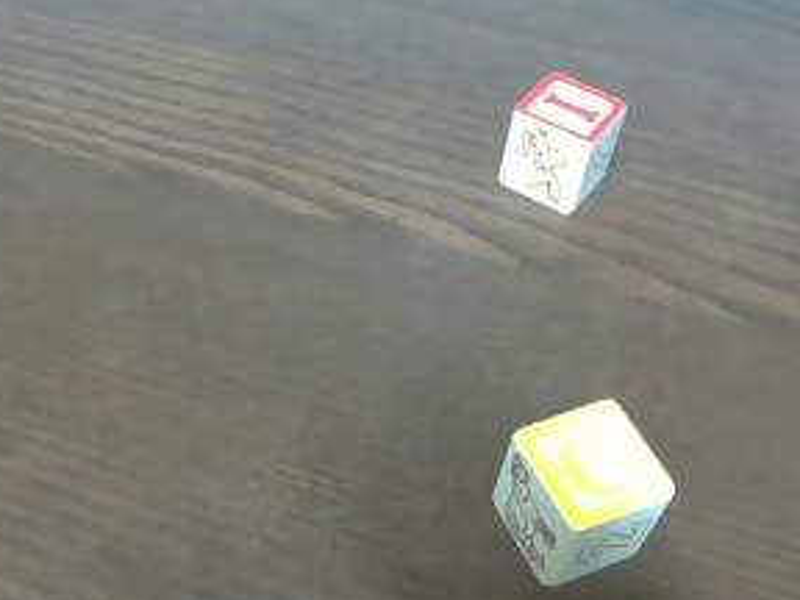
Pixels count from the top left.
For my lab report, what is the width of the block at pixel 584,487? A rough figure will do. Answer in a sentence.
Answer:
It's about 0.04 m across.
